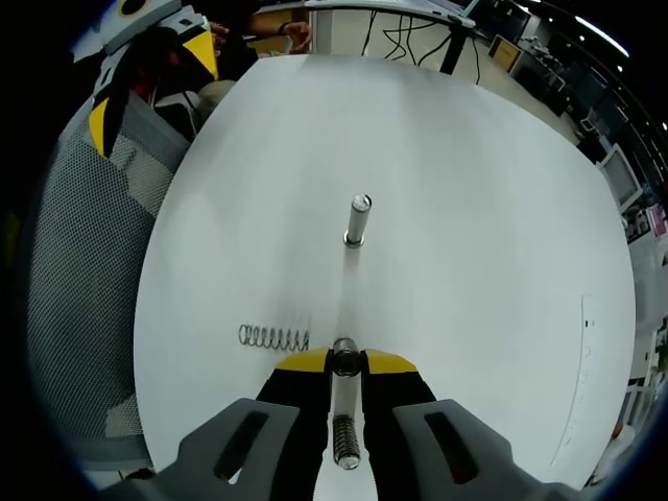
Estimate the camera's range to the spot at pixel (x=503, y=147). [cm]
Depth: 24.0 centimetres.
Tell me the distance between the spot at pixel (x=498, y=97) and the spot at pixel (x=218, y=117). [cm]
The distance is about 55.1 centimetres.
I'm wondering how far the spot at pixel (x=459, y=229) is from the spot at pixel (x=289, y=149). [cm]
It comes to 18.9 centimetres.
Compute the depth of the spot at pixel (x=162, y=275) in camera coordinates. [cm]
Roughly 16.1 centimetres.
Is the spot at pixel (x=218, y=117) more remote from the camera than the spot at pixel (x=459, y=229)? Return a boolean.
true
So is the spot at pixel (x=289, y=149) further from the camera than 30 centimetres, would you say? Return a boolean.
false
What's the range from the camera to the spot at pixel (x=310, y=95), in cm?
I'd say 24.5 centimetres.
